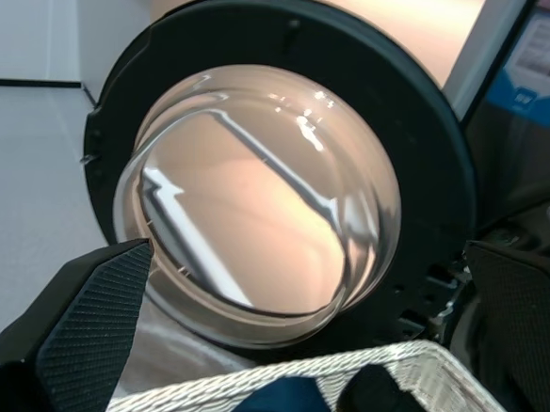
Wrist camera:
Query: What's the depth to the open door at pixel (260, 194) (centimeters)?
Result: Its depth is about 33.9 cm.
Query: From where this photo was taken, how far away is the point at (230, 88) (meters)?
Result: About 0.310 m from the camera.
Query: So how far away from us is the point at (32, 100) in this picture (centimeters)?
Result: Its depth is about 134.3 cm.
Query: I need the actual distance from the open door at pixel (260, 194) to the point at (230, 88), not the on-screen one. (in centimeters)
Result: That's roughly 9.5 cm.
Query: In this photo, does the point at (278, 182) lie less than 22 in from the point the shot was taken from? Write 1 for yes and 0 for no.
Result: 1
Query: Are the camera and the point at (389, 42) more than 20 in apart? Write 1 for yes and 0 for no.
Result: 0
